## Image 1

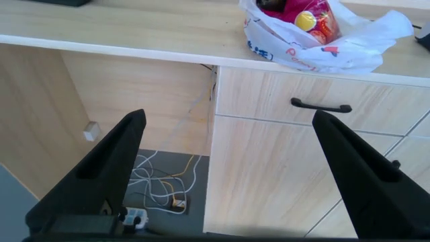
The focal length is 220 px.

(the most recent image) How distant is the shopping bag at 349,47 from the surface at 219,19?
Approximately 341 mm
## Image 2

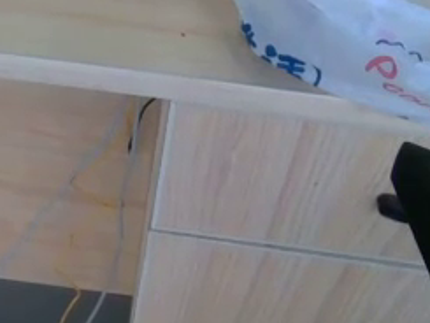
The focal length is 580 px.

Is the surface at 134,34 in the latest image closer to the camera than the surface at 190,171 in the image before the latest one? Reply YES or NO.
YES
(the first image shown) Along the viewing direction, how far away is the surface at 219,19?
Approximately 588 mm
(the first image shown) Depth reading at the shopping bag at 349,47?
Approximately 371 mm
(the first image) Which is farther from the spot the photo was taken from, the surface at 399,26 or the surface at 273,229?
The surface at 273,229
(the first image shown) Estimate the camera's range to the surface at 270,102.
Approximately 498 mm
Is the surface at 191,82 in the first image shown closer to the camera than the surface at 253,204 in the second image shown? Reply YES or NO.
NO
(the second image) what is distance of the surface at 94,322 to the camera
Approximately 1272 mm
